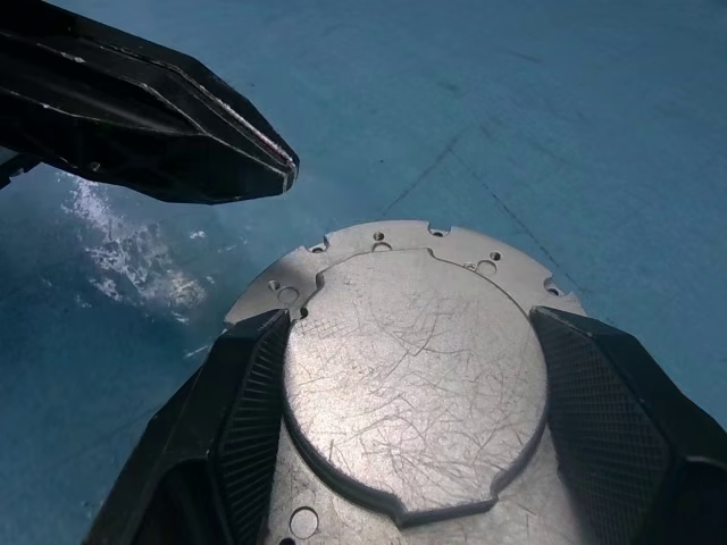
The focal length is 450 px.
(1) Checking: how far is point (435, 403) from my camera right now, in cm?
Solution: 8.7
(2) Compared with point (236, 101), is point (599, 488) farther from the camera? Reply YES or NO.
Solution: NO
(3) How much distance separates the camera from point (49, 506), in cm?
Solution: 11.4
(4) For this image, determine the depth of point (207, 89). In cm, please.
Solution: 9.3
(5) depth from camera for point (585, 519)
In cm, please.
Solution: 7.8
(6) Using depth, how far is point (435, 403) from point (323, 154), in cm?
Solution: 14.6
